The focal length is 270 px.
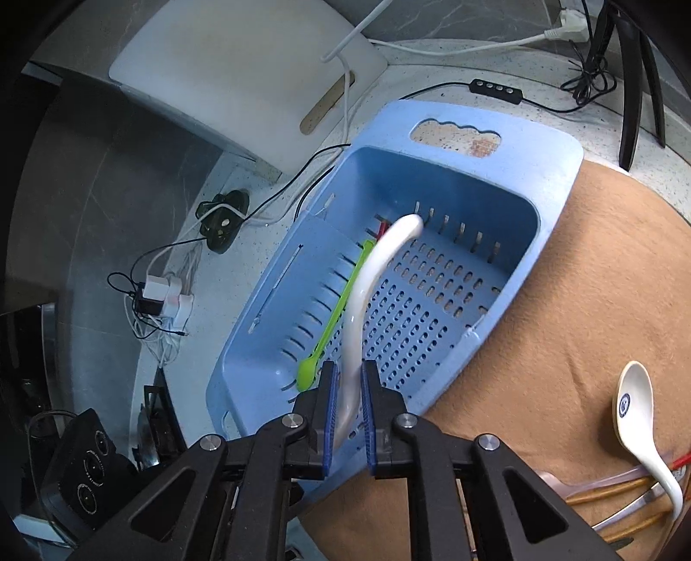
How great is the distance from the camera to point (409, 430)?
0.074 metres

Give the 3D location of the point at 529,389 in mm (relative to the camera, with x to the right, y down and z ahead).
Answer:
(112, 55, 129)

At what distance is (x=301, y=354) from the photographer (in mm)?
285

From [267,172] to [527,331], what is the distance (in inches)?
17.44

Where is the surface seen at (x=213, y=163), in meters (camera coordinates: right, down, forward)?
(-0.319, -0.327, 0.518)

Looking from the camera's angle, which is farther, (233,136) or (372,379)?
(233,136)

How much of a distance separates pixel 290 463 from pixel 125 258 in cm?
68.9

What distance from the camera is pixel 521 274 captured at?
0.349 feet

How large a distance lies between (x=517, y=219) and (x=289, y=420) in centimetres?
15.7

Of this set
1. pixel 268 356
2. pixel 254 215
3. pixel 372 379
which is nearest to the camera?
pixel 372 379

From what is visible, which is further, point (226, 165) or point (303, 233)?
point (226, 165)

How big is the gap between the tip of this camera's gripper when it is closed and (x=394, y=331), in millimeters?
104

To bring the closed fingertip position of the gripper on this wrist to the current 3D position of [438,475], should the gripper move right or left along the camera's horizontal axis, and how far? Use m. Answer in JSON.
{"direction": "right", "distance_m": 0.022}

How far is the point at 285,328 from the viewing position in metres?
0.277

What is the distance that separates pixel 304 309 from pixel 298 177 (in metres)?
0.224

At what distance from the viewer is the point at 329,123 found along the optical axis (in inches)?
13.79

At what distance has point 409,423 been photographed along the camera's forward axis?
7.7cm

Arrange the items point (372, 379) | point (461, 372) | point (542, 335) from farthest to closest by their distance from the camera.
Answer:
point (461, 372), point (542, 335), point (372, 379)

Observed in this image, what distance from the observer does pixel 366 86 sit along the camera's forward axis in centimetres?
33.2

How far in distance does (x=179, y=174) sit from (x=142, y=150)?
0.117 meters

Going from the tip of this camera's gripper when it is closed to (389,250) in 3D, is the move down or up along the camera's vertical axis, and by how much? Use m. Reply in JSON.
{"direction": "up", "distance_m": 0.060}

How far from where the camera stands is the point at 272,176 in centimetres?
41.1

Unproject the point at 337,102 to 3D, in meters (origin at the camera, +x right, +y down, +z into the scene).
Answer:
(-0.014, -0.310, 0.334)

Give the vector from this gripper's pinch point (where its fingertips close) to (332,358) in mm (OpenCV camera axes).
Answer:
(-16, 22, 129)

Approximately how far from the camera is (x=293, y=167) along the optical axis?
1.199 feet

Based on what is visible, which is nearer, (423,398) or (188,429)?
(423,398)

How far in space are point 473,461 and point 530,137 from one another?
0.571 ft
